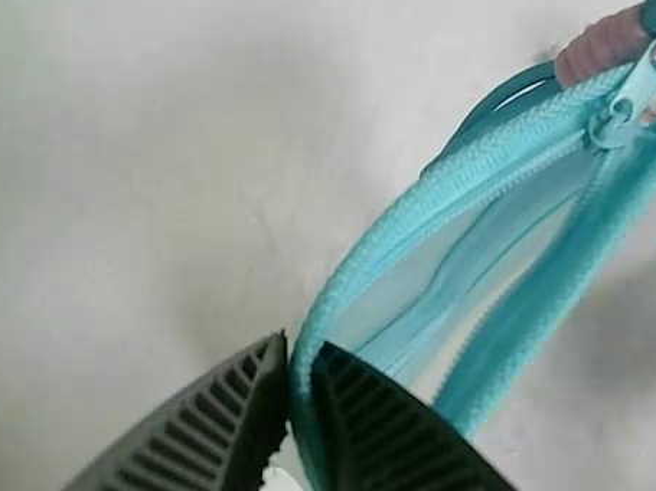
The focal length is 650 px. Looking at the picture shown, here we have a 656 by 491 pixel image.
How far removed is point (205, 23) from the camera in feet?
1.173

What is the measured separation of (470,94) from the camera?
1.161ft

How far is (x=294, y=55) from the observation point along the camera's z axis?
13.98 inches

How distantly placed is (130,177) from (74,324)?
0.257 ft

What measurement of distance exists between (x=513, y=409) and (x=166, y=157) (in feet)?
0.704

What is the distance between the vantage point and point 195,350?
12.46 inches

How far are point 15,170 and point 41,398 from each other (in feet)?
0.380

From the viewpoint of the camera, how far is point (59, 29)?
0.354m

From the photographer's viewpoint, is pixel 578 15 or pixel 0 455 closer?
pixel 0 455

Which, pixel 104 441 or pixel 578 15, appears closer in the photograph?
pixel 104 441

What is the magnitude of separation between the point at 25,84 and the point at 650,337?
348 millimetres

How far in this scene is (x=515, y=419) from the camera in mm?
315

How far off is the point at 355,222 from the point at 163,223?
0.098 m

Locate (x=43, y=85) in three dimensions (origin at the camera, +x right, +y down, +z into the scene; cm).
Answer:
(-15.2, -8.6, 34.6)

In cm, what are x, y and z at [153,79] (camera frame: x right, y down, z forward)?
(-9.4, -9.0, 34.9)

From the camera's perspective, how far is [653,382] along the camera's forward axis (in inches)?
12.66

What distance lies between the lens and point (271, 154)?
341mm

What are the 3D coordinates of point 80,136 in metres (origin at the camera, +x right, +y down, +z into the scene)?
(-0.130, -0.058, 0.340)

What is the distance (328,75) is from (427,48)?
0.058 metres

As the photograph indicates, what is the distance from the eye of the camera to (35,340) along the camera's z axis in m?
0.315
